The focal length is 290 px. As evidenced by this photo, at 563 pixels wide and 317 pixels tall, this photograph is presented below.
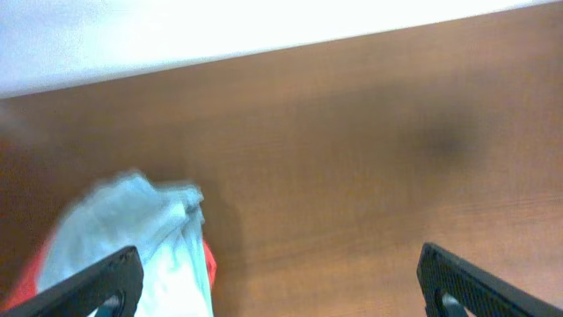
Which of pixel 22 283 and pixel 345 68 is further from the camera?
pixel 345 68

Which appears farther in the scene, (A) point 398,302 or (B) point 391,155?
(B) point 391,155

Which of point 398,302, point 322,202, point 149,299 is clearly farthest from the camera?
point 322,202

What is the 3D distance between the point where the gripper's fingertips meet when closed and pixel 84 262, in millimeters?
290

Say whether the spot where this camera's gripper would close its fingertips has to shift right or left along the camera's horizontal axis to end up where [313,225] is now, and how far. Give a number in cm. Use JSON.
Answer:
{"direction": "right", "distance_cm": 4.3}

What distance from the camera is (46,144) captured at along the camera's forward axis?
1.633 ft

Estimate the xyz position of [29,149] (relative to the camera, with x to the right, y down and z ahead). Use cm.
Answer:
(-44.3, -1.7, 49.5)

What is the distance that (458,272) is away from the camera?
0.244ft

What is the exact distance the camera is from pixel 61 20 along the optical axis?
471 millimetres

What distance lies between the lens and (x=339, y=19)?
0.552 m

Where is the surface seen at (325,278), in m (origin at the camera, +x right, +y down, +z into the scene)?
(0.053, 0.147, 0.352)

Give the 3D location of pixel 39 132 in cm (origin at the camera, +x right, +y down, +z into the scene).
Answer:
(-44.2, -4.8, 51.3)

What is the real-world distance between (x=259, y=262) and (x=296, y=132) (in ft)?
0.683

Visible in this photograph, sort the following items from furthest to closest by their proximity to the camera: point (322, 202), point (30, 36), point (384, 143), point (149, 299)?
point (30, 36), point (384, 143), point (322, 202), point (149, 299)

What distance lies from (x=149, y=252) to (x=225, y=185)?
0.152 meters

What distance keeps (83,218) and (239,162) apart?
0.212m

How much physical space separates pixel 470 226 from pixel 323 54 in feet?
1.254

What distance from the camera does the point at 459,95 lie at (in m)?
0.476

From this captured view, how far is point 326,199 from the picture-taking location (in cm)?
40.3

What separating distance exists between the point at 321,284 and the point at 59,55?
60.0cm

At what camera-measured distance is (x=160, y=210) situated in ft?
1.113

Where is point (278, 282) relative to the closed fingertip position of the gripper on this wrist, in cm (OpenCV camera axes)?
(-0.4, 11.9, 25.9)

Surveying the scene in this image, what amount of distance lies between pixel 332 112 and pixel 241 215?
226 mm

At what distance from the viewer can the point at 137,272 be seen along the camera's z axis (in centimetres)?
9.3

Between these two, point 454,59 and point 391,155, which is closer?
point 391,155

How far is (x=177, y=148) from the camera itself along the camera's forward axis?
470 millimetres

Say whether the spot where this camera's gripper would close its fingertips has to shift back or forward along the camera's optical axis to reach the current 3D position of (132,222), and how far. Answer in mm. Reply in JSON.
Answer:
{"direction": "forward", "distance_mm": 227}
